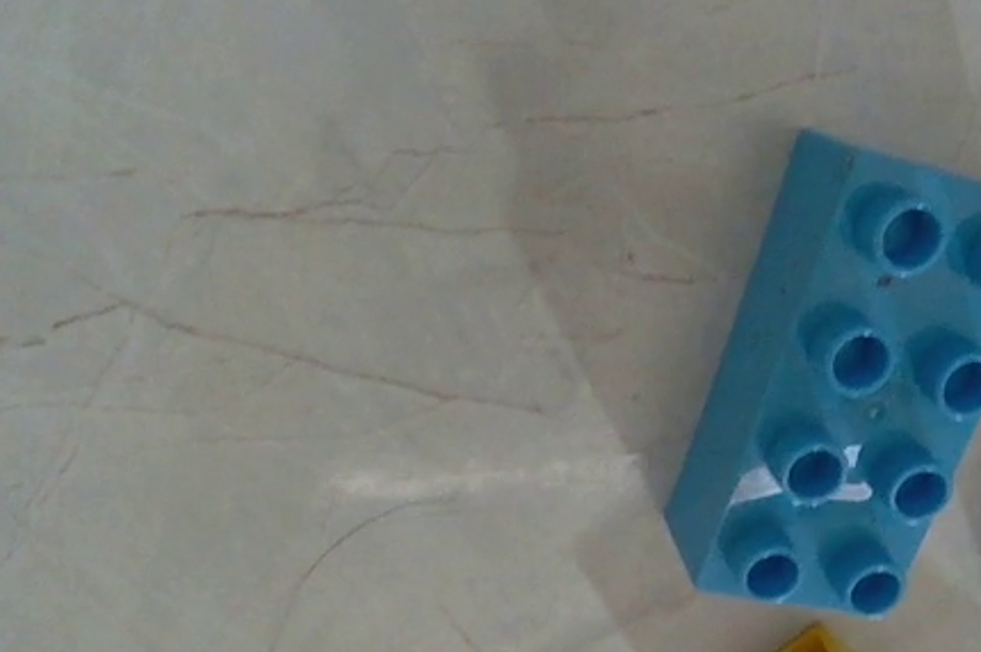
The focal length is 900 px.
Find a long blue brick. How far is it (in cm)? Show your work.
Position in the image: (865, 397)
Edge pixels: (786, 605), (938, 172)
Apparent size = sqrt((938 - 786)**2 + (605 - 172)**2) = 459 px
True size ~ 6.0 cm
Distance = focal length * true size / apparent size = 900 * 6.0 / 459 = 11.8 cm
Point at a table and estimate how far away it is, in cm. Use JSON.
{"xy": [206, 181], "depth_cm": 11.4}
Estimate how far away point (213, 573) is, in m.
0.136
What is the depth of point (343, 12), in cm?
10.8
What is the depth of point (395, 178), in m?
0.117
